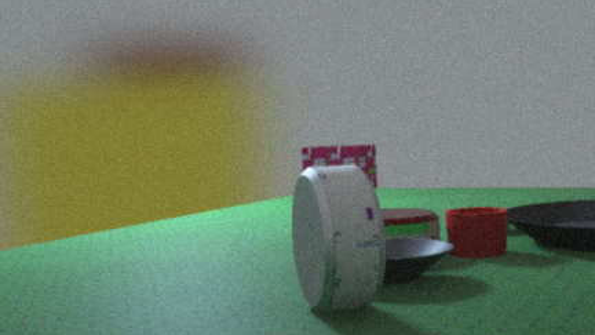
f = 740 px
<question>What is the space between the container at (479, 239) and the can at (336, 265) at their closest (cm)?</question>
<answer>14.0 cm</answer>
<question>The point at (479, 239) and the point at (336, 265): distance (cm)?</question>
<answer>21.7 cm</answer>
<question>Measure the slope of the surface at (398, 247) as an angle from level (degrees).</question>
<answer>40°</answer>
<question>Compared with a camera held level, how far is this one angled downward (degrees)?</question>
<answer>3°</answer>
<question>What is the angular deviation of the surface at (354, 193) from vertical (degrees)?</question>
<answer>42°</answer>
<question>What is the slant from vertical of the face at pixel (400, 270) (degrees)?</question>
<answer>51°</answer>
